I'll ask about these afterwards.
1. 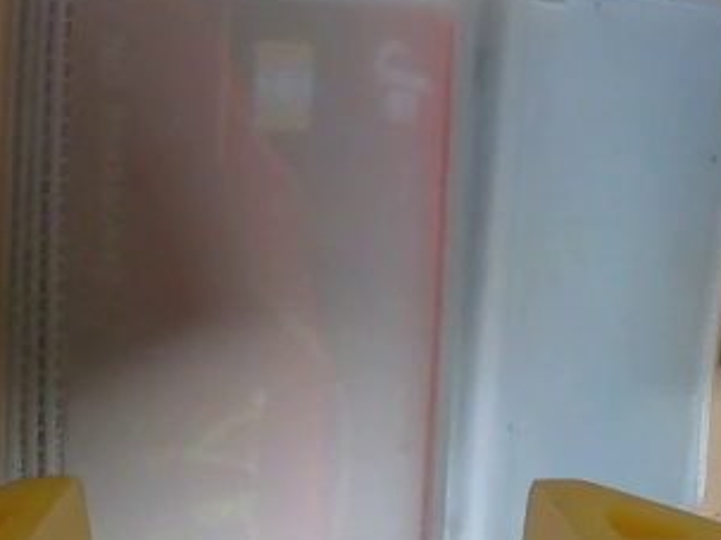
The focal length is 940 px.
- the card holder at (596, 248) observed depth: 154 mm
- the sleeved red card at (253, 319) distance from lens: 117 mm
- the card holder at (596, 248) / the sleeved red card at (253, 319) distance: 64 mm
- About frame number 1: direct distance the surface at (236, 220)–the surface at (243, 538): 41 mm
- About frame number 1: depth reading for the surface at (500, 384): 146 mm
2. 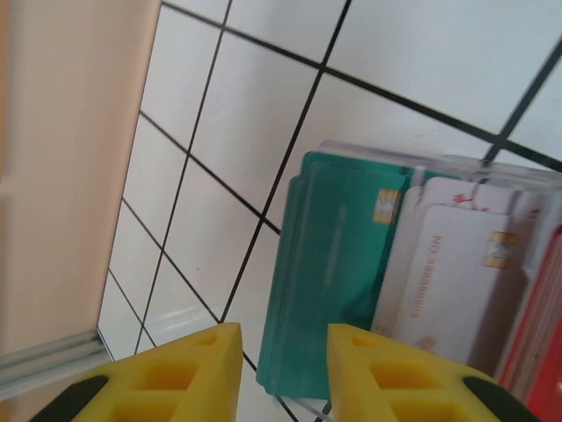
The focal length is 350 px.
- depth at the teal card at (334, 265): 117 mm
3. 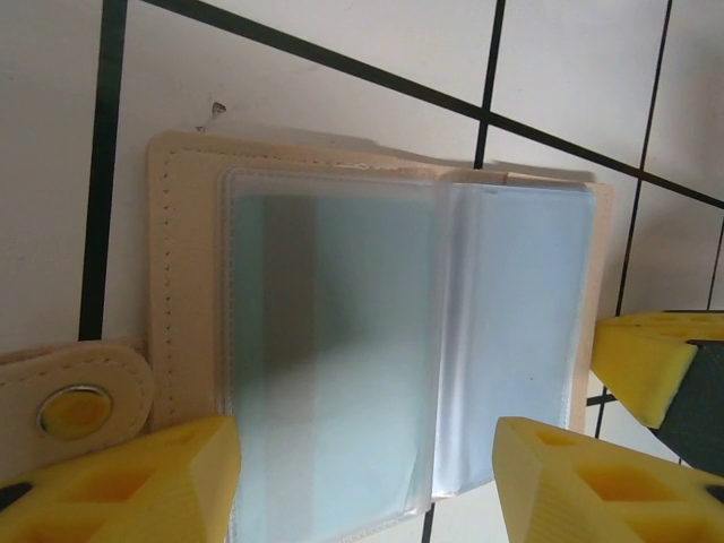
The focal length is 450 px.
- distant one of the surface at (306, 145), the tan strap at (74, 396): the surface at (306, 145)
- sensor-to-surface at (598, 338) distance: 180 mm
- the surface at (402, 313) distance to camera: 117 mm
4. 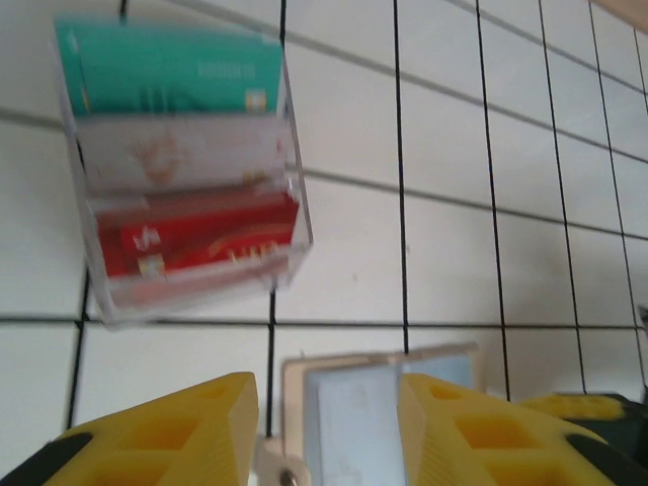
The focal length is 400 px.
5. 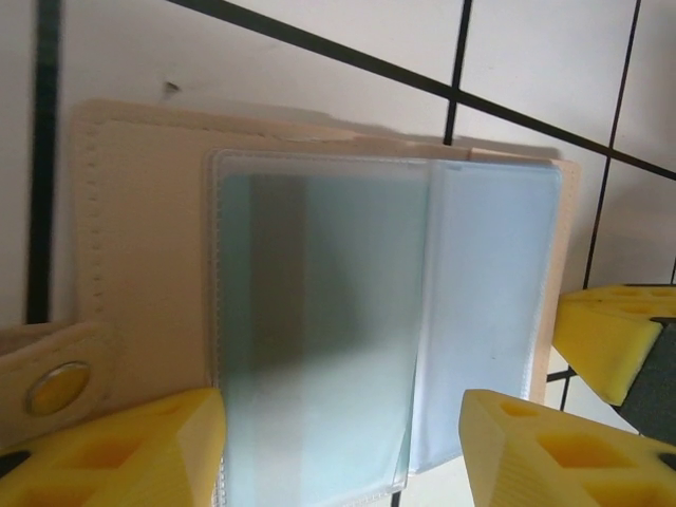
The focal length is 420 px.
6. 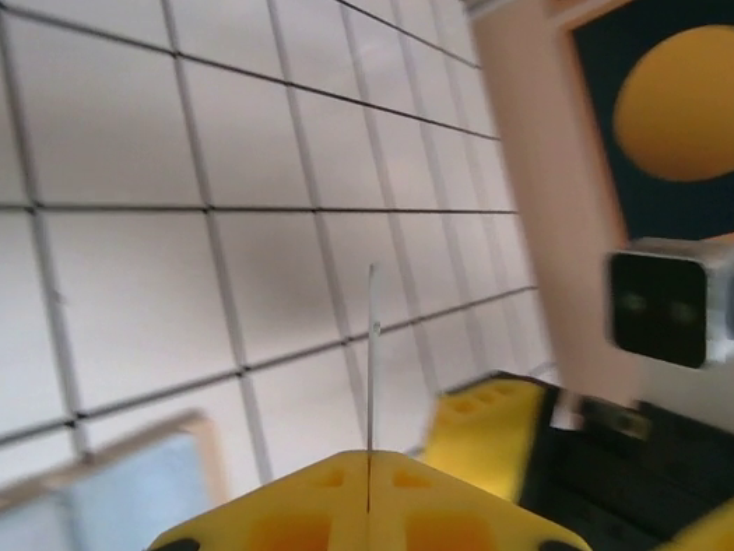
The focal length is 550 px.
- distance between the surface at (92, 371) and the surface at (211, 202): 125 mm
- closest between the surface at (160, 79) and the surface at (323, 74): the surface at (160, 79)
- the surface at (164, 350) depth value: 290 mm
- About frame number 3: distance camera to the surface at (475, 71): 131 mm
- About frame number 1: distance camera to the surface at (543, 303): 149 mm
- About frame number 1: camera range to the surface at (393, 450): 135 mm
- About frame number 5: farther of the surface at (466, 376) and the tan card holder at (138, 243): the surface at (466, 376)
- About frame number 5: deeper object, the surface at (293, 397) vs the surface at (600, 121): the surface at (600, 121)
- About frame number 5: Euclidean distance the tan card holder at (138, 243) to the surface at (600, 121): 181 mm
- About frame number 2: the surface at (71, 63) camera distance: 317 mm
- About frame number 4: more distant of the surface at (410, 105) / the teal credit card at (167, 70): the surface at (410, 105)
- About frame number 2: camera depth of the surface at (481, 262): 95 mm
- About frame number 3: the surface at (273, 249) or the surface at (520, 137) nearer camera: the surface at (273, 249)
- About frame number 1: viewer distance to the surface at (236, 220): 113 mm
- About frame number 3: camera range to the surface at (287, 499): 107 mm
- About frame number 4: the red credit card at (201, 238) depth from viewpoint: 185 mm
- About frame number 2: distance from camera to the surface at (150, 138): 330 mm
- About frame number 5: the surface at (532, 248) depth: 141 mm
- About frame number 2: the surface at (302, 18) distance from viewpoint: 200 mm
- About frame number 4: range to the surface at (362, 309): 270 mm
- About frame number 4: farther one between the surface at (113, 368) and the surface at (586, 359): the surface at (586, 359)
